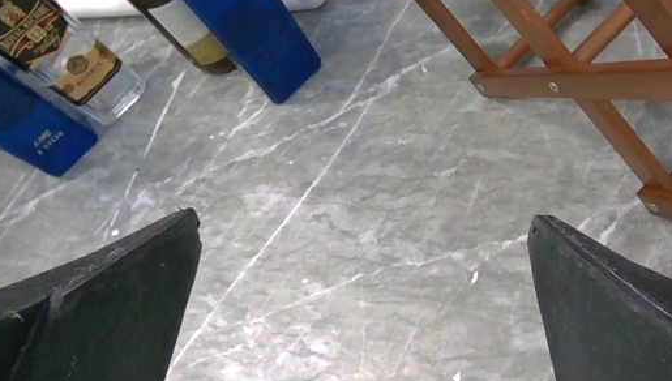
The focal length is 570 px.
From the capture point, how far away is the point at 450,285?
39.6cm

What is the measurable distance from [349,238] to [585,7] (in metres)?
0.268

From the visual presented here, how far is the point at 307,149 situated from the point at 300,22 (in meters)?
0.147

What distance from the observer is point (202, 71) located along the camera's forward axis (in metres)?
0.570

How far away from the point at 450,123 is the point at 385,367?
0.192 m

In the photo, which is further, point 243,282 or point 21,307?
point 243,282

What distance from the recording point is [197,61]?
0.557 metres

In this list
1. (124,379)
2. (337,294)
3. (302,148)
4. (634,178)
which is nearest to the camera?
(124,379)

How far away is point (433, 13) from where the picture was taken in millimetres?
422

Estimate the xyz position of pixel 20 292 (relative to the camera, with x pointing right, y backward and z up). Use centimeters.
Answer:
(-5.1, -9.6, -1.6)

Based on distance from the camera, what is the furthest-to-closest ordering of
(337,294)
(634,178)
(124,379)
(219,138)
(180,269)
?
(219,138) > (337,294) > (634,178) > (180,269) > (124,379)

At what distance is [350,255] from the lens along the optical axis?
1.428ft

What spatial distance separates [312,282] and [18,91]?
0.317 meters

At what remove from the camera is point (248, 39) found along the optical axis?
45.6 cm

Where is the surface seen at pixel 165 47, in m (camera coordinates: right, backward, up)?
(-0.184, -0.620, 0.155)

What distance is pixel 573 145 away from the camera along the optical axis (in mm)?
401

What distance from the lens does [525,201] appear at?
399mm

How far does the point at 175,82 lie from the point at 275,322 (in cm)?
28.6

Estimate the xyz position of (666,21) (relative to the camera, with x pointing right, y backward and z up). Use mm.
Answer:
(140, -225, 72)

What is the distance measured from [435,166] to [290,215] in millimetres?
125

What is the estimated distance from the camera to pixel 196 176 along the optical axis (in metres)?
0.527

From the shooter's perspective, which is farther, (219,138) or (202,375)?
(219,138)
